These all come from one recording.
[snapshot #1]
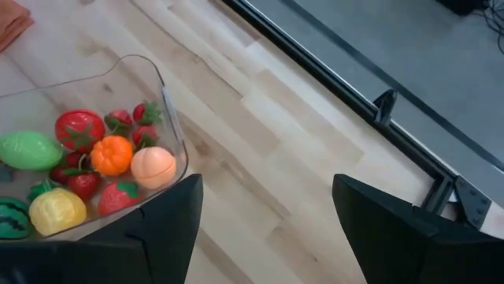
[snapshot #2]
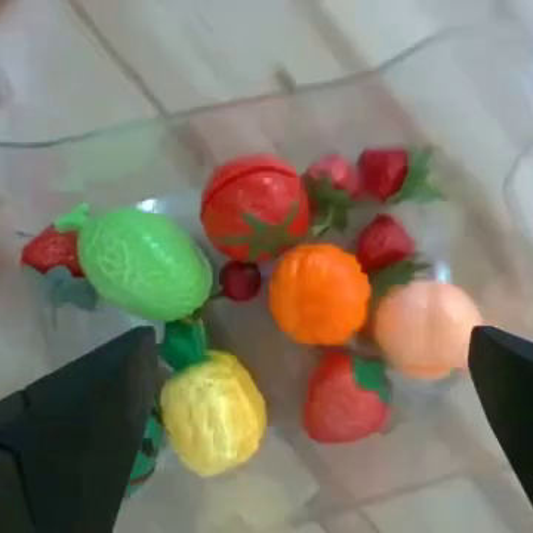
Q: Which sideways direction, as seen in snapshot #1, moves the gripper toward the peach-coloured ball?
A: Left
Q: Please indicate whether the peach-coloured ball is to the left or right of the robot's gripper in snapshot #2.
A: Right
